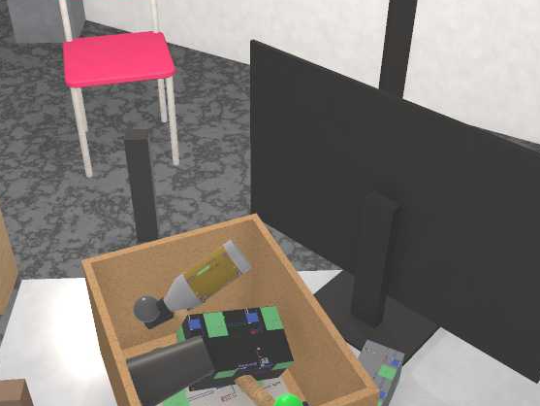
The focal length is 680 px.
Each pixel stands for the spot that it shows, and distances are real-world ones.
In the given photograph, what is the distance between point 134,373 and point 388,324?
52.3cm

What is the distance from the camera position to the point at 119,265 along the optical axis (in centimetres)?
108.9

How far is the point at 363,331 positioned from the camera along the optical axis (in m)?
1.24

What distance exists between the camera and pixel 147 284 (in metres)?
1.14

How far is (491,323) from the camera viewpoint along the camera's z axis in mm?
1079

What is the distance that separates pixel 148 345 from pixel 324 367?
0.36m

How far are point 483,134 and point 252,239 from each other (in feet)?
1.43

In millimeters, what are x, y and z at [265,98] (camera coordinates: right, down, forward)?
(-9, -184, 1202)

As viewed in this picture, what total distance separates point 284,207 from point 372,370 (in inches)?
14.30

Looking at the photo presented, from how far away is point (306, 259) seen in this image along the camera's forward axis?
254.3cm

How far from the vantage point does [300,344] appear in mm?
1085

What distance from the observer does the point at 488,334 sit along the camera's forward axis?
109.3cm

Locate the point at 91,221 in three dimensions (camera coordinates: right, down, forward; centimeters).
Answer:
(-71.0, 7.5, 270.0)

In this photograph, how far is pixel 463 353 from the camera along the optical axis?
1.21m

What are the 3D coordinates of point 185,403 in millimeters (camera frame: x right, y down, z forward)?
(-129, 306, 1039)

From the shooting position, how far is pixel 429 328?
1244mm
